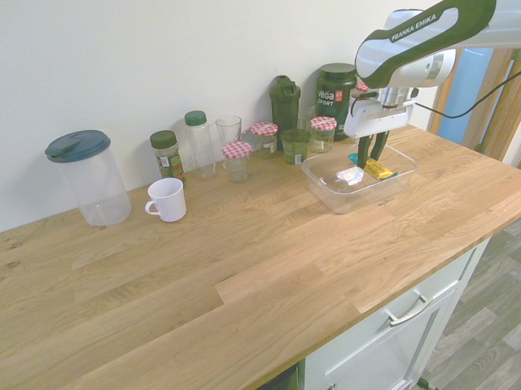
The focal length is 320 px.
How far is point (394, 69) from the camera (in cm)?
53.0
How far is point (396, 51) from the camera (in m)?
0.508
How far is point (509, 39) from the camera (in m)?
0.397
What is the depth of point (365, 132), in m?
0.722
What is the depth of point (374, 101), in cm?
70.1
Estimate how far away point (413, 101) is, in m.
0.742
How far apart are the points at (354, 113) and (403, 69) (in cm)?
15.5
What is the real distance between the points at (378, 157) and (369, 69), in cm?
29.9
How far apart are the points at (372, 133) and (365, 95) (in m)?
0.097
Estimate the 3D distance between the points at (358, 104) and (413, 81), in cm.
12.7
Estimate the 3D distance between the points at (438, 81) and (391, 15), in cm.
16.7
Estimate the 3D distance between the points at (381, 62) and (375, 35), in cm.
5.2
